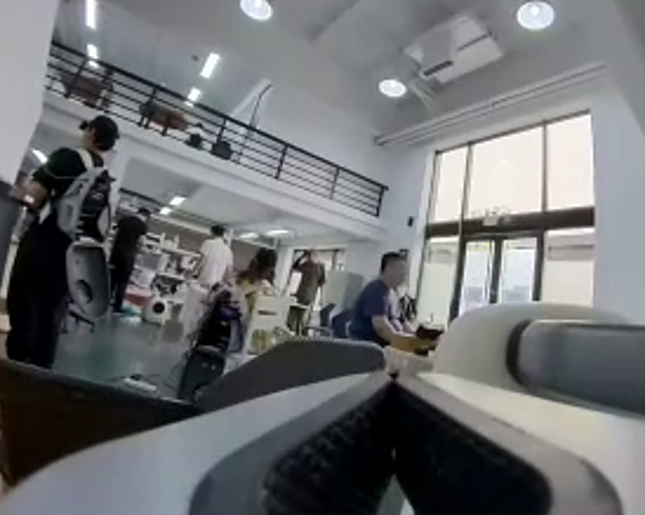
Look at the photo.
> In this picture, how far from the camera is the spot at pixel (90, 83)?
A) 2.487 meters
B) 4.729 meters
B)
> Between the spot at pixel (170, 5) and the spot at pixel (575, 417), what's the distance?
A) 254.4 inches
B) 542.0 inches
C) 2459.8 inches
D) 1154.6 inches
A)
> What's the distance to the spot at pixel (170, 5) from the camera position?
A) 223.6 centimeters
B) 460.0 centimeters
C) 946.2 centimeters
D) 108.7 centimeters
B)
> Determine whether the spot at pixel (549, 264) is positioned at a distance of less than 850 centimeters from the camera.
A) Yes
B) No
A)
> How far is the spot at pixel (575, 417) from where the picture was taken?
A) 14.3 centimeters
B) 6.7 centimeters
B)
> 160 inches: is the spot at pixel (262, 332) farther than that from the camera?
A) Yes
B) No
B)
